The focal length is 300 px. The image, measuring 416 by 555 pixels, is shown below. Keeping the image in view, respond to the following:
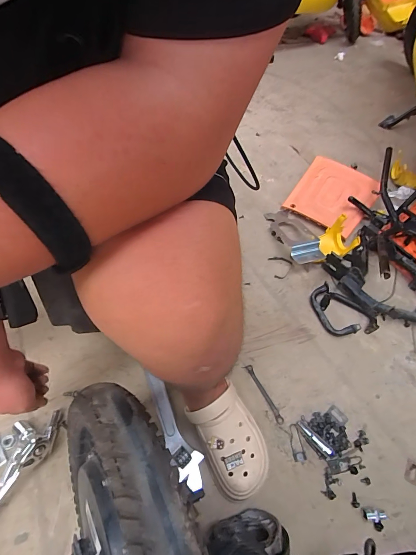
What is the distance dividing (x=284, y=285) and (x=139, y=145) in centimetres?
72.2

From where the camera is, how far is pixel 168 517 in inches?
10.19

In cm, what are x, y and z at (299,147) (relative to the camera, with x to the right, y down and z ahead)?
(36.0, -50.9, 117.3)

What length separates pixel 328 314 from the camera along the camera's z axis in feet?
2.537

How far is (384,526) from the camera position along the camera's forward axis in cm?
54.7

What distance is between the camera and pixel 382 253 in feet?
2.413

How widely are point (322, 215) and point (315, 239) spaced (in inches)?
6.04

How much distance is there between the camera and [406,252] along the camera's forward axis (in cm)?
85.1

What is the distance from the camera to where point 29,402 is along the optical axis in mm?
473

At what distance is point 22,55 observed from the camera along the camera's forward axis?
0.622 ft

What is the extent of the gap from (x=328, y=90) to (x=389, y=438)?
154.4 centimetres

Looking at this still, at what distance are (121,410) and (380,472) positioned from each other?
565 millimetres

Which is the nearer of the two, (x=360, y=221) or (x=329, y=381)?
(x=329, y=381)

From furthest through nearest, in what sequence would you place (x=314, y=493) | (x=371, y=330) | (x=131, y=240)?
(x=371, y=330) → (x=314, y=493) → (x=131, y=240)

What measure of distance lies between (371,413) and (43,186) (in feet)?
2.441

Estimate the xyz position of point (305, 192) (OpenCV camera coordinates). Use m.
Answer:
(0.333, -0.286, 1.010)

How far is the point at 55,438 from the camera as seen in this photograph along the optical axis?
1.982 ft

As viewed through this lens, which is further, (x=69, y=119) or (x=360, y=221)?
(x=360, y=221)

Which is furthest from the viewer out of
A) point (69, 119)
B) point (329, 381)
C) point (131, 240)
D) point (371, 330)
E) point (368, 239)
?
point (368, 239)

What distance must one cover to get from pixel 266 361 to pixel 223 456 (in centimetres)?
23.5

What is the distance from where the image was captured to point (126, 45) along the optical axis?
0.175 m

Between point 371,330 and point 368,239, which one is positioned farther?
point 368,239

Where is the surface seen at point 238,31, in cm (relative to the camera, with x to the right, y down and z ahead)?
(1.6, -12.9, 15.8)
